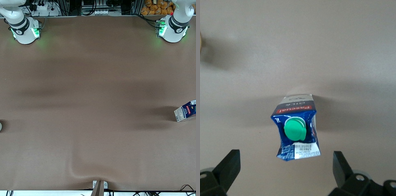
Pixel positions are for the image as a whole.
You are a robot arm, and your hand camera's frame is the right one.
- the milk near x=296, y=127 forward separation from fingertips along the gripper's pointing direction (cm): 6.5
